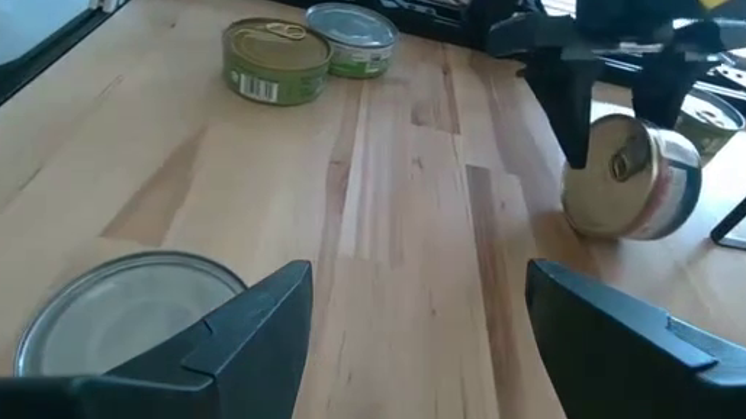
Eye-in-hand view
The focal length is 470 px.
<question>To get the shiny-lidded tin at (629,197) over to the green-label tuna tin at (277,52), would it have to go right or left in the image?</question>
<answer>left</answer>
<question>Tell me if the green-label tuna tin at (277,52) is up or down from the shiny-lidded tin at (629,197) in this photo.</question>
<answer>up</answer>
